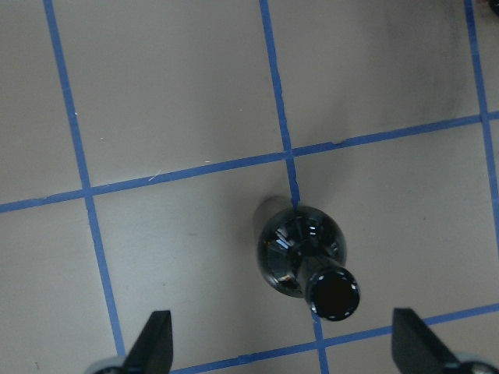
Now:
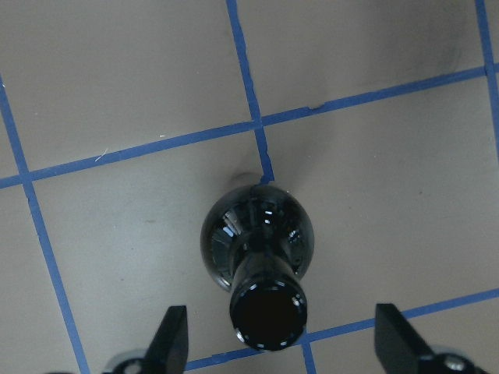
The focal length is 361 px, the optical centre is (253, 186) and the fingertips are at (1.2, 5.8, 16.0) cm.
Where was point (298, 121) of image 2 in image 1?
[323, 153]
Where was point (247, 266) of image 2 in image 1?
[308, 265]
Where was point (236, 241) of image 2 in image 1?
[291, 249]
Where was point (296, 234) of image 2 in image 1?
[335, 245]
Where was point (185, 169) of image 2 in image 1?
[225, 190]
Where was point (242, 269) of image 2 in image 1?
[305, 267]
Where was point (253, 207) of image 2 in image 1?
[299, 224]
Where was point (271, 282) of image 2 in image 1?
[334, 273]
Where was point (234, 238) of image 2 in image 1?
[289, 247]
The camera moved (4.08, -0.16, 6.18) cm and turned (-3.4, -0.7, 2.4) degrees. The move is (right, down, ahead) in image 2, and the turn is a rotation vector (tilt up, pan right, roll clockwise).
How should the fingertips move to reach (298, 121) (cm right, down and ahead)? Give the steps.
In image 1: (323, 153)
Lens distortion: small
With the camera's turn undone = (323, 153) rotated by (3.4, 0.7, -2.4) degrees = (326, 128)
Shift in x = 326 - 298 = 28 px
Pixels from centre = 326 - 253 = 73 px
Depth = (focal length * move right - pixels from centre * move ahead) / shift = (361 * 4.08 - 73 * 6.18) / 28 = (1472.88 - 451.14) / 28 = 1021.74 / 28 = 36.5 cm
Right of the camera = (x - centre x) * depth / focal length = (298 - 253) * 36.5 / 361 = 4.5 cm
Down from the camera = (y - centre y) * depth / focal length = (121 - 186) * 36.5 / 361 = -6.6 cm
From the fingertips = (right, down, depth) - fingertips = (4.5, -6.6, 36.5) - (1.2, 5.8, 16.0) = (3.3, -12.4, 20.5) cm
Is that point where the fingertips would close? no
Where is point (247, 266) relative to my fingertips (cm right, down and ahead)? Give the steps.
In image 1: (308, 265)
Lens distortion: small
With the camera's turn undone = (308, 265) rotated by (3.4, 0.7, -2.4) degrees = (315, 241)
Shift in x = 315 - 247 = 68 px
Pixels from centre = 315 - 253 = 62 px
Depth = (focal length * move right - pixels from centre * move ahead) / shift = (361 * 4.08 - 62 * 6.18) / 68 = (1472.88 - 383.16) / 68 = 1089.72 / 68 = 16.0 cm
Right of the camera = (x - centre x) * depth / focal length = (247 - 253) * 16.0 / 361 = -0.3 cm
Down from the camera = (y - centre y) * depth / focal length = (266 - 186) * 16.0 / 361 = 3.5 cm
From the fingertips = (right, down, depth) - fingertips = (-0.3, 3.5, 16.0) - (1.2, 5.8, 16.0) = (-1.5, -2.3, 0.0) cm
Is that point where the fingertips would close? no
